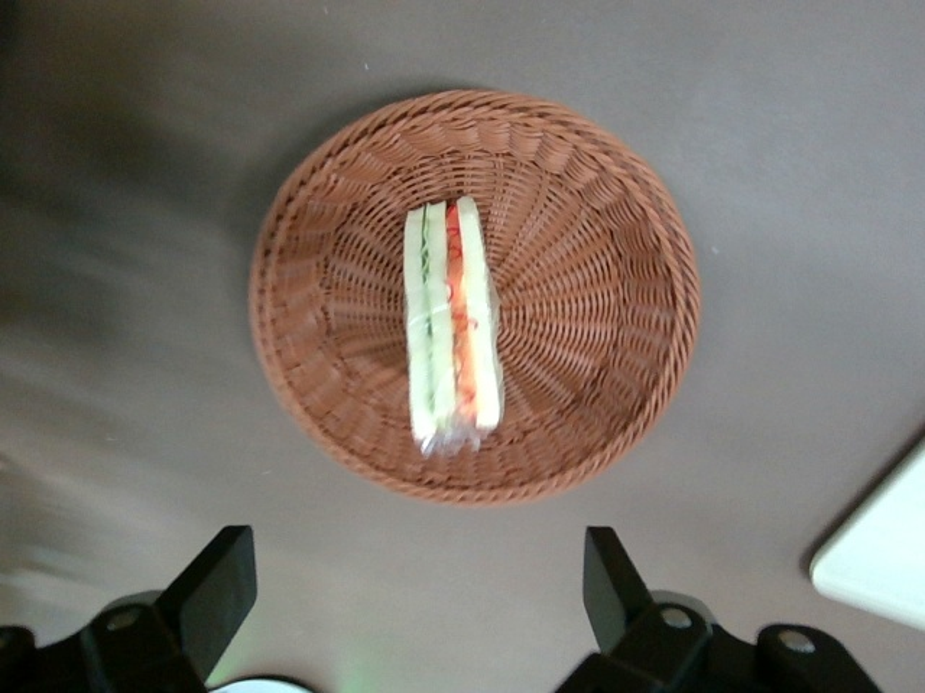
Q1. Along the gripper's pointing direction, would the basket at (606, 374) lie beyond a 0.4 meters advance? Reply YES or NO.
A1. NO.

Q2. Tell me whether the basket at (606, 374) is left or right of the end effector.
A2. Right.

